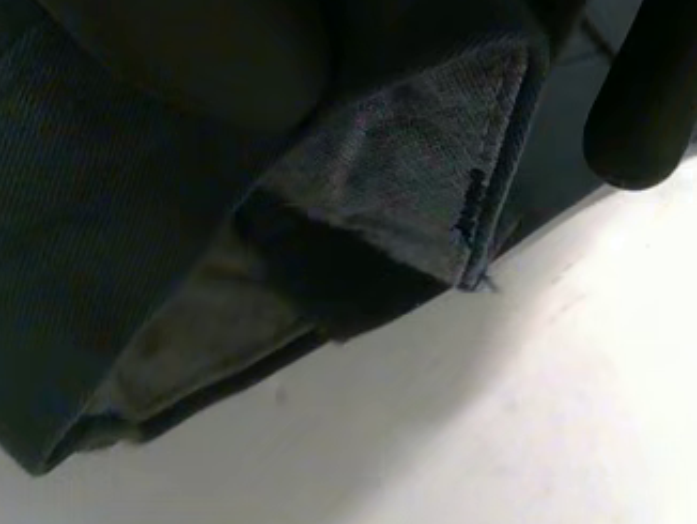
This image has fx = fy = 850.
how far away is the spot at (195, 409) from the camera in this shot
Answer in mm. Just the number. 153
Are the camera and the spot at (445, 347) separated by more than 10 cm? Yes
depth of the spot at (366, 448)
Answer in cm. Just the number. 16.6
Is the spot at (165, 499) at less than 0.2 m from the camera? Yes
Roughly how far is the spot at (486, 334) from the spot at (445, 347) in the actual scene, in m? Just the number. 0.012
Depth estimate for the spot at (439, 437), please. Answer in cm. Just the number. 17.3
